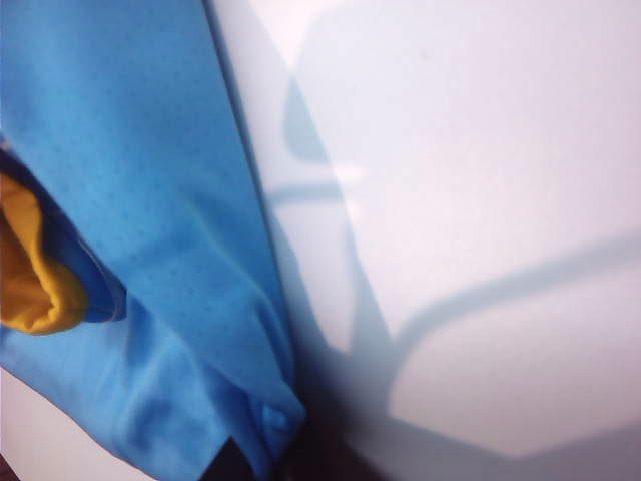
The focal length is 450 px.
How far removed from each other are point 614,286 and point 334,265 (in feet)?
0.159

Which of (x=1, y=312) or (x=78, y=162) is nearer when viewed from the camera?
(x=78, y=162)

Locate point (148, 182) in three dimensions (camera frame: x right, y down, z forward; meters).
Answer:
(-0.033, -0.010, 0.085)

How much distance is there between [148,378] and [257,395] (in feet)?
0.205

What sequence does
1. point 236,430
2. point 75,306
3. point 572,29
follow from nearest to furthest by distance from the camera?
point 572,29, point 236,430, point 75,306

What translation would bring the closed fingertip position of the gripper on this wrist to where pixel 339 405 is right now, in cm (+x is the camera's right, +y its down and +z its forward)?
(1.2, -0.2, 0.1)

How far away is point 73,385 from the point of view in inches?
6.71

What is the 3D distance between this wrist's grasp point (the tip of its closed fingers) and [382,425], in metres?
0.021

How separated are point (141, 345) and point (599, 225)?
12.3 centimetres

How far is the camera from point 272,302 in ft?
0.311

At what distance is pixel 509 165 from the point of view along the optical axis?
0.069 metres

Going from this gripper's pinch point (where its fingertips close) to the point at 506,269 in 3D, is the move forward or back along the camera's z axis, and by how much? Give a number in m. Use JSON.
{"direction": "back", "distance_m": 0.024}

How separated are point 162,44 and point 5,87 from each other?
3.1 centimetres

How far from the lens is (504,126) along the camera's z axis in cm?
6.9

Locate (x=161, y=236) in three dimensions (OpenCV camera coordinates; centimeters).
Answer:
(-3.0, 0.0, 8.5)

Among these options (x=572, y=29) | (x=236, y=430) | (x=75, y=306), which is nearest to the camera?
(x=572, y=29)

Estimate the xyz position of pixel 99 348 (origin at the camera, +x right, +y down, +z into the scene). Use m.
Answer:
(-0.078, 0.037, 0.157)

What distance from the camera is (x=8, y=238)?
5.43 inches

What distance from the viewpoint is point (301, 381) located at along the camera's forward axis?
103 millimetres

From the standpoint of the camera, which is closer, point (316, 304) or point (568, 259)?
point (568, 259)

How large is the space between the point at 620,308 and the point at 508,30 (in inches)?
1.67

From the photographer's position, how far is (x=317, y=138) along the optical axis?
3.58 inches

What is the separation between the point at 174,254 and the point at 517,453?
2.69 inches

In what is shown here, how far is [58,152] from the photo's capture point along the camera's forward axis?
0.278ft

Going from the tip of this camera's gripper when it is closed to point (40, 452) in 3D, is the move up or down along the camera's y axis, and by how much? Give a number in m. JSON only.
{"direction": "down", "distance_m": 0.070}

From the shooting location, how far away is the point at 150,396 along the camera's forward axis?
132 millimetres

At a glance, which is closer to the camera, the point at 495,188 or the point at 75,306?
the point at 495,188
